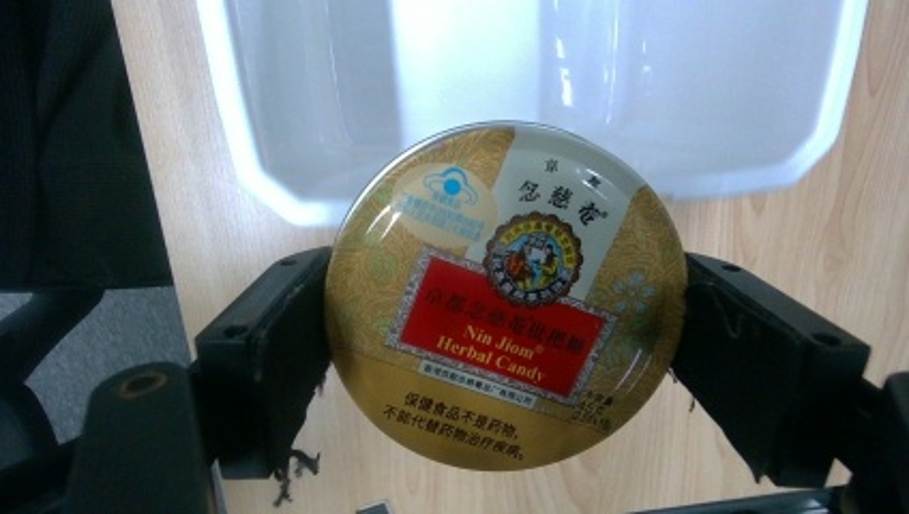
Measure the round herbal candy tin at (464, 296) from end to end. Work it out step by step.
Real size ≈ 6.6 cm
Endpoints: (326, 296), (682, 296)
Size in pixels = 682 − 326 = 356 px
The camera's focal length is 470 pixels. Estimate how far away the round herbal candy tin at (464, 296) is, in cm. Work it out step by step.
Distance from the camera = focal length × real size / size in pixels = 470 × 6.6 / 356 = 8.7 cm
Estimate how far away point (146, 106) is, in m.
0.231
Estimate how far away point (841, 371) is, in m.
0.065
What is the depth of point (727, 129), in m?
0.239
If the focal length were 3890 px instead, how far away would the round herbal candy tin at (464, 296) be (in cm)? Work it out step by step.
Distance from the camera = focal length × real size / size in pixels = 3890 × 6.6 / 356 = 72.1 cm
